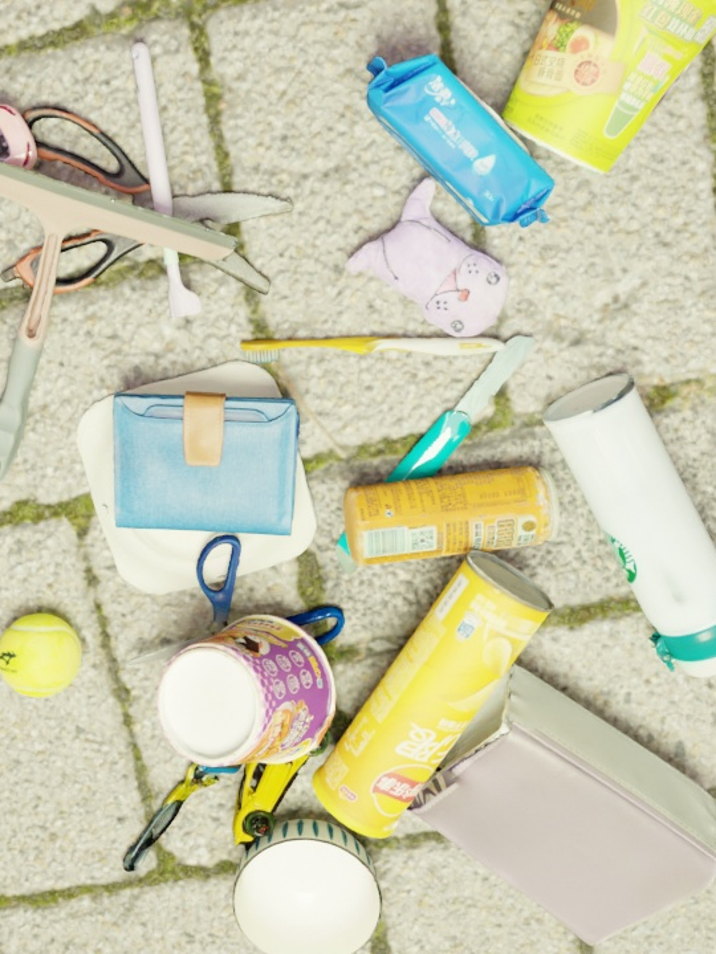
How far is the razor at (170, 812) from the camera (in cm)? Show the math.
Edges: (124, 870), (234, 765)
Actual size parallel to the image plane ≈ 12.4 cm
Size in pixels = √((234 − 124)² + (870 − 765)²) = 152 px
Focal length ≈ 1220 px
Distance from the camera = focal length × actual size ÷ size in pixels = 1220 × 12.4 ÷ 152 = 99.5 cm
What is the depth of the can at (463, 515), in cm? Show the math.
Edges: (345, 528), (556, 502)
Actual size parallel to the image plane ≈ 15.3 cm
Size in pixels = √((556 − 345)² + (528 − 502)²) = 213 px
Distance from the camera = focal length × actual size ÷ size in pixels = 1220 × 15.3 ÷ 213 = 87.6 cm
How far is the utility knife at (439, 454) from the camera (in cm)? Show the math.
Edges: (516, 335), (344, 562)
Actual size parallel to the image plane ≈ 21.1 cm
Size in pixels = √((516 − 344)² + (562 − 335)²) = 285 px
Distance from the camera = focal length × actual size ÷ size in pixels = 1220 × 21.1 ÷ 285 = 90.3 cm
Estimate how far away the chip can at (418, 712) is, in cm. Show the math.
Edges: (519, 571), (342, 824)
Actual size parallel to the image plane ≈ 22.2 cm
Size in pixels = √((519 − 342)² + (824 − 571)²) = 309 px
Distance from the camera = focal length × actual size ÷ size in pixels = 1220 × 22.2 ÷ 309 = 87.7 cm
